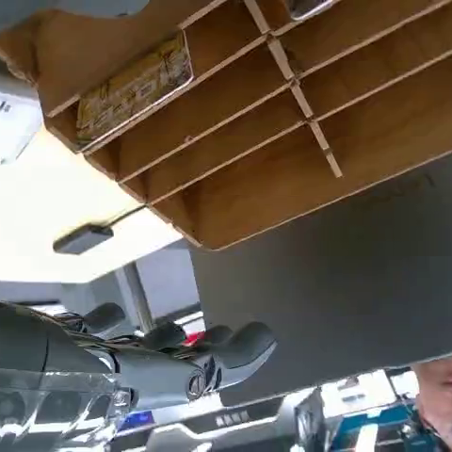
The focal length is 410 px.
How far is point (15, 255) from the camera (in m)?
0.56
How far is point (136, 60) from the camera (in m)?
0.17
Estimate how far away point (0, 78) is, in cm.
23.6
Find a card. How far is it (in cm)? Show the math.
Position in the image: (136, 87)
Opposite edges: (76, 129), (189, 53)
Apparent size = √((189 - 76)² + (129 - 53)²) = 136 px
Physical size ≈ 5.5 cm
Distance from the camera = focal length × physical size / apparent size = 410 × 5.5 / 136 = 16.6 cm
